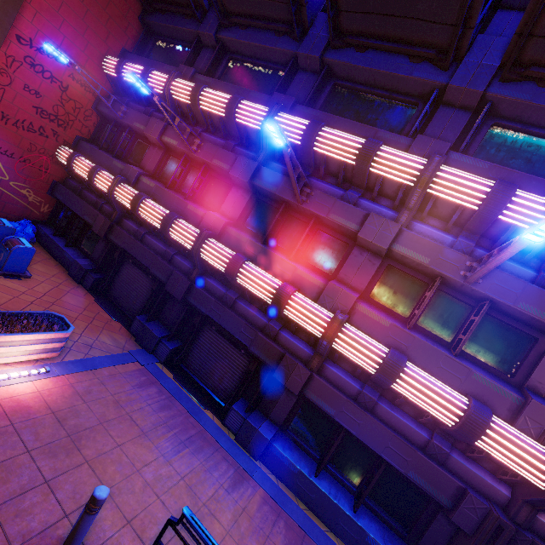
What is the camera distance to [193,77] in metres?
11.1

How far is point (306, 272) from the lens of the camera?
8.16 metres

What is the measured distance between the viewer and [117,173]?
11.9 metres

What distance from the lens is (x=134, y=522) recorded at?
15.8 ft

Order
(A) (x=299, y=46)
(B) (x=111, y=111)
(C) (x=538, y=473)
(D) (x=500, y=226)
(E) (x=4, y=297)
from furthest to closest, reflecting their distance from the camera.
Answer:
(B) (x=111, y=111) → (A) (x=299, y=46) → (E) (x=4, y=297) → (D) (x=500, y=226) → (C) (x=538, y=473)

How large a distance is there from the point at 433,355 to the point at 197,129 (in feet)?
36.7

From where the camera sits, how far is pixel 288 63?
10.0m

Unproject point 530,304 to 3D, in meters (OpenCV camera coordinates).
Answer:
(5.82, 0.72, 6.16)

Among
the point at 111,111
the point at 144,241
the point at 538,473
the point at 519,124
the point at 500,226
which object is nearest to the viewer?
the point at 538,473

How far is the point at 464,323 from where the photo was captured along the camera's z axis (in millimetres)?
7062

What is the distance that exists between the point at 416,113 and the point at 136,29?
13.7 metres

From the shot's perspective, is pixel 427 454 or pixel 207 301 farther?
pixel 207 301

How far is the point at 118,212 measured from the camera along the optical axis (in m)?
11.6

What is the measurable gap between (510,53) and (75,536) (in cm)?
1295

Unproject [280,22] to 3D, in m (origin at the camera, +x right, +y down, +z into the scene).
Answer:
(0.29, -8.85, 9.65)

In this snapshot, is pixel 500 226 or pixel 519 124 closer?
pixel 500 226

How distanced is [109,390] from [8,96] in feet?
40.6

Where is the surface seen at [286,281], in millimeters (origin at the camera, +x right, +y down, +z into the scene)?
(430, 274, 8344)

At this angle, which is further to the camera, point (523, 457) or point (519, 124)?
point (519, 124)

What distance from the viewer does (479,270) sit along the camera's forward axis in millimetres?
5871

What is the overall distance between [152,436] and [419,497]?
6900mm

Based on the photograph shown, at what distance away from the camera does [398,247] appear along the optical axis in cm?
734

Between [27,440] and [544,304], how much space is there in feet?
35.9
